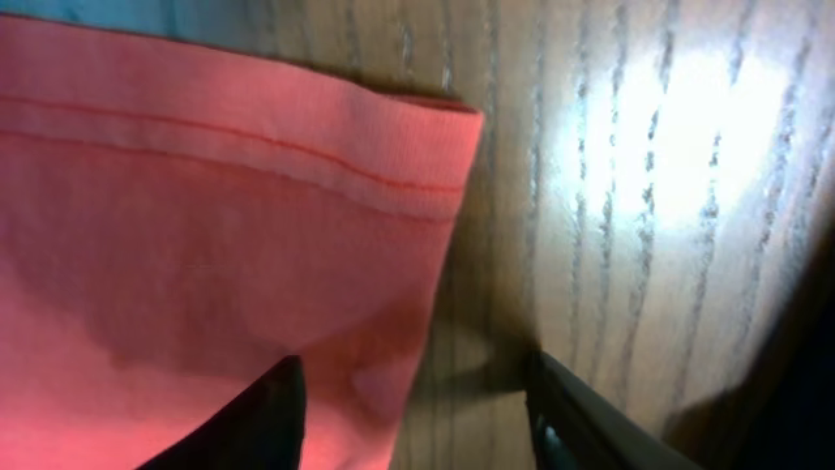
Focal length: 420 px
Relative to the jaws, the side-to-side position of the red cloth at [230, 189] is 3 centimeters to the left.
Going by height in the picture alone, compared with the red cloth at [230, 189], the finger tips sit lower.
